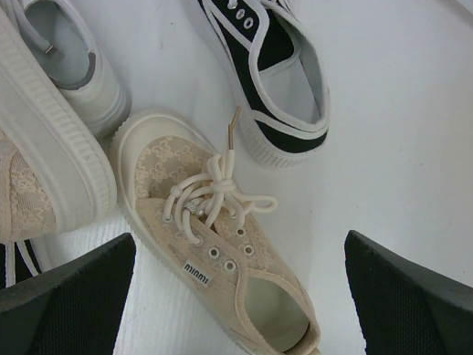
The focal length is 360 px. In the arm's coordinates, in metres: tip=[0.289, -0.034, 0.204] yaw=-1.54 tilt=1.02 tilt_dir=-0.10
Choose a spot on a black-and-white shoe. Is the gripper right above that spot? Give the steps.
Black-and-white shoe: at (240, 13)
Spot straight below the gripper: (204, 239)
Error right in the picture ≈ 0.024 m
Error up in the picture ≈ 0.177 m
Picture right, in the arm's axes = (cos(yaw), sin(yaw)) = (cos(-1.54), sin(-1.54)) = (0.031, -1.000)
Picture up, in the arm's axes = (-sin(yaw), cos(yaw)) = (1.000, 0.031)
Move = error right · picture right + error up · picture up = 0.024 · (0.031, -1.000) + 0.177 · (1.000, 0.031) = (0.178, -0.019) m
Goal = tip + move = (0.289, -0.034) + (0.178, -0.019) = (0.467, -0.053) m
Distance to move = √(0.178² + (-0.019)²) = 0.179 m
Lined up (within 0.02 m)? 0.179 ≥ 0.02, so no
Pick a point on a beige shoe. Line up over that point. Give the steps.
Beige shoe: at (185, 207)
Spot straight below the gripper: (204, 239)
Error right in the picture ≈ -0.015 m
Error up in the picture ≈ 0.024 m
Picture right, in the arm's axes = (cos(yaw), sin(yaw)) = (cos(-1.54), sin(-1.54)) = (0.031, -1.000)
Picture up, in the arm's axes = (-sin(yaw), cos(yaw)) = (1.000, 0.031)
Move = error right · picture right + error up · picture up = -0.015 · (0.031, -1.000) + 0.024 · (1.000, 0.031) = (0.024, 0.016) m
Goal = tip + move = (0.289, -0.034) + (0.024, 0.016) = (0.313, -0.018) m
Distance to move = √(0.024² + 0.016²) = 0.029 m
Lined up before the move (within 0.02 m)? 0.029 ≥ 0.02, so no
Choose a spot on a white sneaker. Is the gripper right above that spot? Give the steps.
White sneaker: at (36, 4)
Spot straight below the gripper: (204, 239)
Error right in the picture ≈ -0.134 m
Error up in the picture ≈ 0.185 m
Picture right, in the arm's axes = (cos(yaw), sin(yaw)) = (cos(-1.54), sin(-1.54)) = (0.031, -1.000)
Picture up, in the arm's axes = (-sin(yaw), cos(yaw)) = (1.000, 0.031)
Move = error right · picture right + error up · picture up = -0.134 · (0.031, -1.000) + 0.185 · (1.000, 0.031) = (0.181, 0.140) m
Goal = tip + move = (0.289, -0.034) + (0.181, 0.140) = (0.470, 0.106) m
Distance to move = √(0.181² + 0.140²) = 0.229 m
Lined up (within 0.02 m)? 0.229 ≥ 0.02, so no
